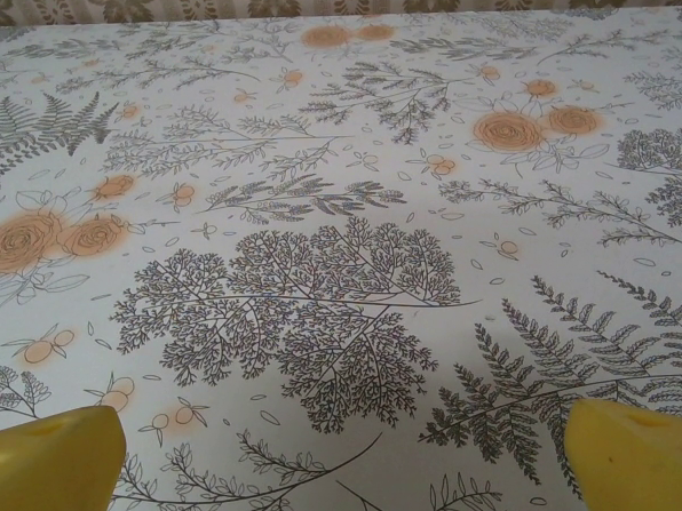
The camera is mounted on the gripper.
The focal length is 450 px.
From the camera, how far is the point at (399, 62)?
Around 33.0 centimeters

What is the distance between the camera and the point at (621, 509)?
Around 7.8 centimeters

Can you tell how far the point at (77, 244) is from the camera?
Around 23.2 centimeters

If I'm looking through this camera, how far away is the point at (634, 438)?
Around 7.4 centimeters

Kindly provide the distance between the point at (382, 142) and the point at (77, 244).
Around 17.9 centimeters

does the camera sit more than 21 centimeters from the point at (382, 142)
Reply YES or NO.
YES

